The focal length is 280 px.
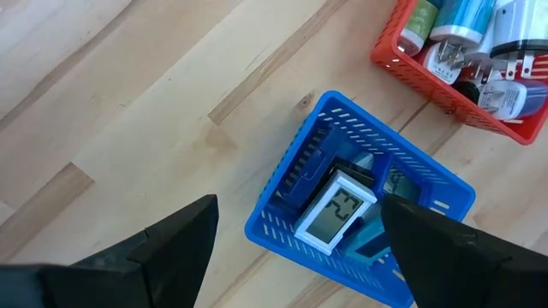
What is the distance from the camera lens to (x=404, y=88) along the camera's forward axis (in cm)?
25.6

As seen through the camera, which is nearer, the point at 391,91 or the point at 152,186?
the point at 152,186

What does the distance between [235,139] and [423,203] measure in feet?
0.567

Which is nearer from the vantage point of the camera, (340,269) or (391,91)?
(340,269)

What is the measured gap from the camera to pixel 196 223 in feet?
0.273

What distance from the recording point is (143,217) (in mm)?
223

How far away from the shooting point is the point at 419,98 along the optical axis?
261mm

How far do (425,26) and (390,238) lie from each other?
0.191m

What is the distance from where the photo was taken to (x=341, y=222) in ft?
0.716

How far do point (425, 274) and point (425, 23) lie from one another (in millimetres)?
207

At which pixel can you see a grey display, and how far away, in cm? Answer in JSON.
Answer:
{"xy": [336, 210], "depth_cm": 21.5}

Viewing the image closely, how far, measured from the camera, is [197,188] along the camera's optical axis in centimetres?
22.9

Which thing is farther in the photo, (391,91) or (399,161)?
(391,91)

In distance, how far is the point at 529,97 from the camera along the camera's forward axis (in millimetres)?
212

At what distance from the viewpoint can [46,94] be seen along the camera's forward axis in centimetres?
19.6

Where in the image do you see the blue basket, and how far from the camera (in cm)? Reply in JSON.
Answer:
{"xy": [295, 184], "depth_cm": 19.1}

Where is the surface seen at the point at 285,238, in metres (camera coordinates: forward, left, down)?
(0.210, -0.007, 0.061)

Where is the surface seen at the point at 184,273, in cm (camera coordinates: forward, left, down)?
(7.7, 2.6, 3.2)

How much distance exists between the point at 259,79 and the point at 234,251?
14.9 centimetres

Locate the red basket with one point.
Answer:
(445, 81)
